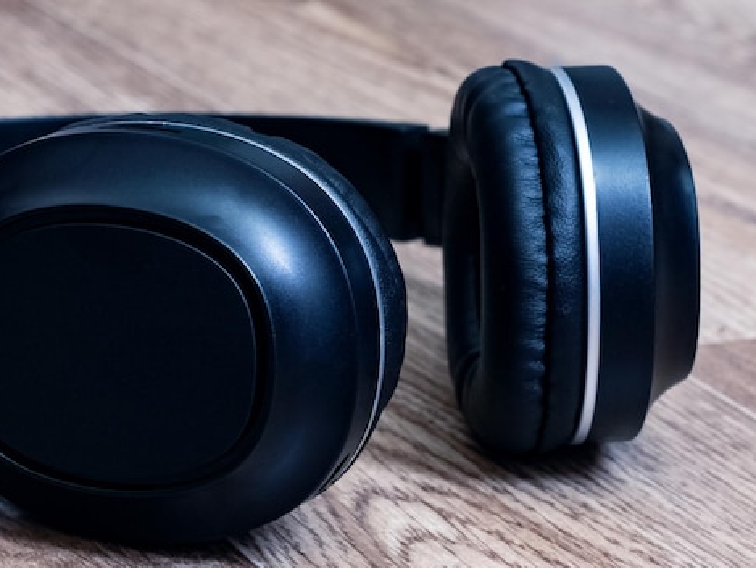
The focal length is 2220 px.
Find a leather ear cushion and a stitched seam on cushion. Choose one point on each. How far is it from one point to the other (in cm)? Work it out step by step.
Leather ear cushion: pixel (515, 258), depth ≈ 45.2 cm
Stitched seam on cushion: pixel (547, 260), depth ≈ 45.2 cm
Gap in the image plane ≈ 0.7 cm
Depth gap = 45.2 − 45.2 = 0.0 cm
Straight-line distance = √(gap in the image plane² + depth gap²) = √(0.7² + 0.0²) = 0.7 cm
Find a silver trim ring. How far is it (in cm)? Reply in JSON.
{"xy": [592, 252], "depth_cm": 44.9}
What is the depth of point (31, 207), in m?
0.42
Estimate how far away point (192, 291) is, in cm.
42.2
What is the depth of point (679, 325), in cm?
46.0
